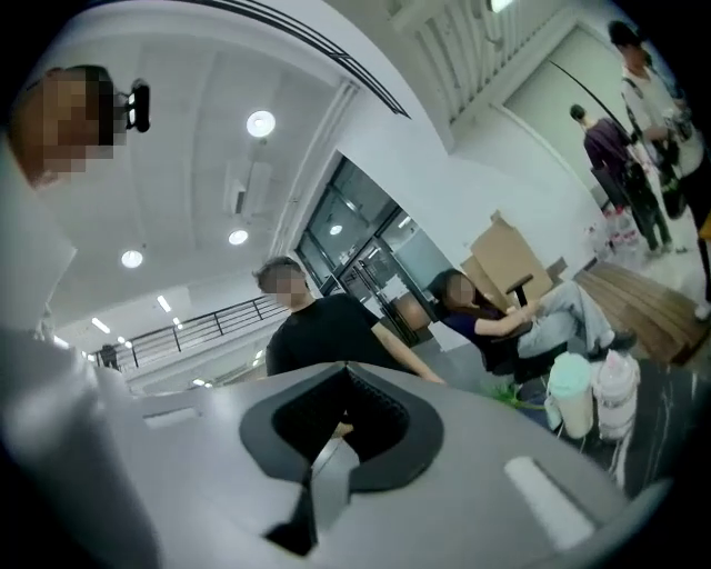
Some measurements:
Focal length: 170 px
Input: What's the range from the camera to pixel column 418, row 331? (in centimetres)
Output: 347.7
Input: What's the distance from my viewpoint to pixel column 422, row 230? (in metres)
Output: 2.882
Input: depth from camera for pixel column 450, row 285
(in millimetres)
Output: 924
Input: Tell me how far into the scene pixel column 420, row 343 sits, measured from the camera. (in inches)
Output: 134.7
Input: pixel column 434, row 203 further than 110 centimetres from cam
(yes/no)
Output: Yes.
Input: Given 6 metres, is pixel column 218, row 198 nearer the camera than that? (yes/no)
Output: Yes.
